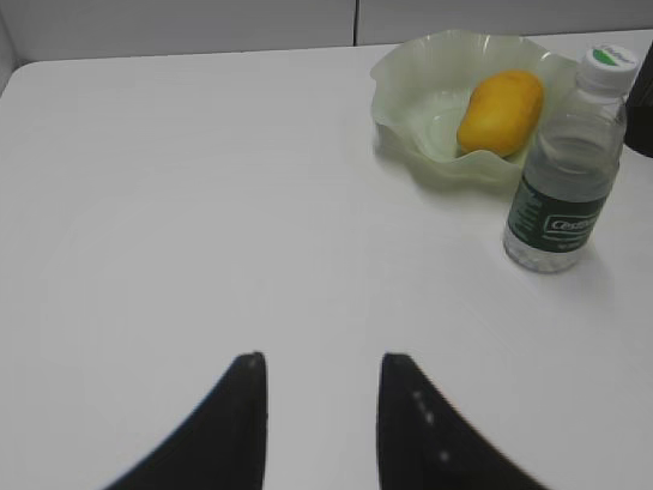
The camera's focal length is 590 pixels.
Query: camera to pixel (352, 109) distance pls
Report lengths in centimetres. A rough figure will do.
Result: About 62 centimetres
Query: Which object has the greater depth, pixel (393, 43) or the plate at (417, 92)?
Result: Pixel (393, 43)
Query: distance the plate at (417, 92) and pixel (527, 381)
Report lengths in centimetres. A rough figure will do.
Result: About 33 centimetres
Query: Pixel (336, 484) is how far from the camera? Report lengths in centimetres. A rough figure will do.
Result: About 35 centimetres
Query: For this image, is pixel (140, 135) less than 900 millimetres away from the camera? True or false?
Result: True
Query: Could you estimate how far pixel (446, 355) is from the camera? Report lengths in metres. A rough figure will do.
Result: About 0.41 metres
